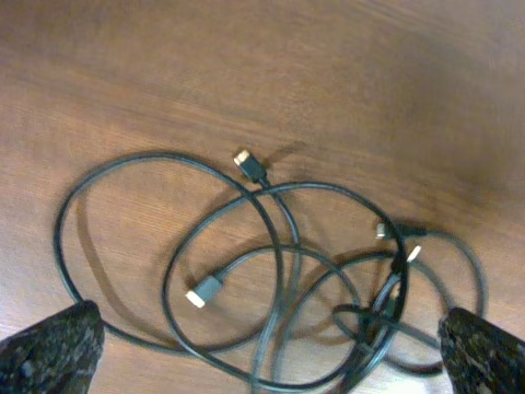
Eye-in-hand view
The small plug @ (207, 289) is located 19.7 cm from the end effector's fingertips.
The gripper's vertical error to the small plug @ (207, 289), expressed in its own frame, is 11.6 cm down.
